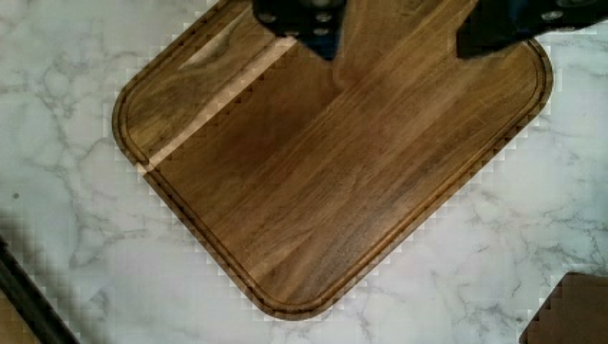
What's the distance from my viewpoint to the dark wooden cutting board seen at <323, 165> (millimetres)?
Close to 447mm.
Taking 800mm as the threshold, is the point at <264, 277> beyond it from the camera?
no
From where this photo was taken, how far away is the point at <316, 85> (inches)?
Somewhere near 18.1in.
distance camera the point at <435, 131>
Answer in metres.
The camera is 0.450m from the point at <435, 131>.
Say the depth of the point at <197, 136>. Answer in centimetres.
The point at <197, 136> sits about 46.1cm away.
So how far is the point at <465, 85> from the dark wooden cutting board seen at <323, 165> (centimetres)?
Best guess: 16.9cm.
